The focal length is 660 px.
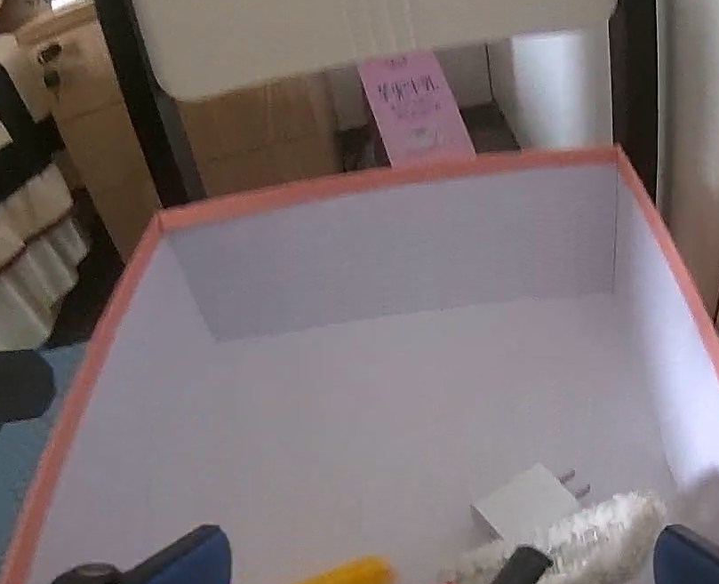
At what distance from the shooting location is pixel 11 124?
932mm

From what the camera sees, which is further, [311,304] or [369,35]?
[311,304]

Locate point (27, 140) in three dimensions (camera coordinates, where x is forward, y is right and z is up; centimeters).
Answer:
(96.1, -54.0, 25.8)

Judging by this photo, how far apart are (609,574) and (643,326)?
191 mm

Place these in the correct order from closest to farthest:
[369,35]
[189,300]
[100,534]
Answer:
[100,534]
[369,35]
[189,300]

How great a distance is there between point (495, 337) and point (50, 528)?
11.79 inches

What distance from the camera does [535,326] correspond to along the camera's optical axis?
43.4 centimetres

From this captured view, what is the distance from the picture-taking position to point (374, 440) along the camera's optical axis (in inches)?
15.51

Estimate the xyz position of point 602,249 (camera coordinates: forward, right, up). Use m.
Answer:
(0.420, 0.160, 0.031)

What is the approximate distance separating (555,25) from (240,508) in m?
0.356

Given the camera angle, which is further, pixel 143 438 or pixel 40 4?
pixel 40 4

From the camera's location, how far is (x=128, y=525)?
325 mm

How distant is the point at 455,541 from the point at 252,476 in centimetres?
13.5

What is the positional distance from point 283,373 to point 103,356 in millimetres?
145

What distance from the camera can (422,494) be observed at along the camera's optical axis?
14.01 inches

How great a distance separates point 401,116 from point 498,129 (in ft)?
0.748

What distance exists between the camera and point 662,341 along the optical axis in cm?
32.2

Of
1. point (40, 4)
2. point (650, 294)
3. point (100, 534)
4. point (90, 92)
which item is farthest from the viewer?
point (40, 4)

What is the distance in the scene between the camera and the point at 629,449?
0.344m

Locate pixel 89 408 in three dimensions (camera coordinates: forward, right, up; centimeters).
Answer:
(31.7, -14.0, -5.5)

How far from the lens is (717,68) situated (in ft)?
1.061

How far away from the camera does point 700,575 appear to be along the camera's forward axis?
0.314 ft

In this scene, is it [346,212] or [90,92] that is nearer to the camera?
[346,212]
